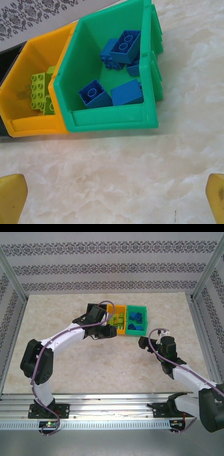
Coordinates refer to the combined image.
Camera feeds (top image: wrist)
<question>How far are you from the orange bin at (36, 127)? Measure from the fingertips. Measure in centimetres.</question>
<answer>21.3</answer>
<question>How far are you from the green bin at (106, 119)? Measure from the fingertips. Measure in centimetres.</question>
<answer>13.0</answer>
